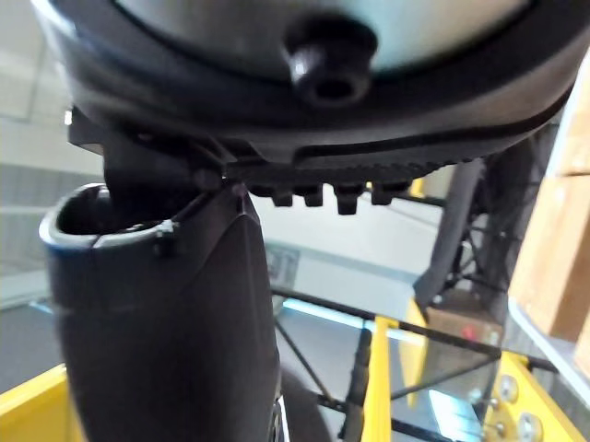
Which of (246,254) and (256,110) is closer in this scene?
(256,110)

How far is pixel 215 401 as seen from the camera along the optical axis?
0.223 feet

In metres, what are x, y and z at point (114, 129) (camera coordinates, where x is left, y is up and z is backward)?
(0.039, 0.020, -0.059)

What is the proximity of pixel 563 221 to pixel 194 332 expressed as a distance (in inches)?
22.40

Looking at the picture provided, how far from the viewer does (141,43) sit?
46 mm

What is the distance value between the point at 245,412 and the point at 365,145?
7.5cm

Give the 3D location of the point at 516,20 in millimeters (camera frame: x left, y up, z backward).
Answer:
(-35, 33, -44)

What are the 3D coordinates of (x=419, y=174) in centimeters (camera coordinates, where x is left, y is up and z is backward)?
(-3.2, 1.4, -7.6)

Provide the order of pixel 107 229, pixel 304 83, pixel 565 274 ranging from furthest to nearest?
pixel 565 274 > pixel 107 229 > pixel 304 83

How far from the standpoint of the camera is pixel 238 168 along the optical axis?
0.073 metres

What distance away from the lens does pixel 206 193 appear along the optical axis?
66 millimetres

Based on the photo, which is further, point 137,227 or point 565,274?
point 565,274

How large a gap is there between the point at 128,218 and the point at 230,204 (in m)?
0.024

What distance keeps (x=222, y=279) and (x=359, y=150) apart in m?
0.044

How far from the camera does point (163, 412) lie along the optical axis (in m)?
0.063

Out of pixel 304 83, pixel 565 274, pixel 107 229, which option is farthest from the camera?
pixel 565 274

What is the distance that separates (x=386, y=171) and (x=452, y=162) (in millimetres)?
15

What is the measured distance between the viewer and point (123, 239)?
54 millimetres

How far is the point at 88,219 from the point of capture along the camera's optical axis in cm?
6.5

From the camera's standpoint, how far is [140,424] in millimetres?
63

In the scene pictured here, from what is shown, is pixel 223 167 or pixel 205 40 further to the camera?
pixel 223 167

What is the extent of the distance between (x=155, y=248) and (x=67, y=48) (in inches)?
1.48

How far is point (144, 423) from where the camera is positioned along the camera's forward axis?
6.3 cm
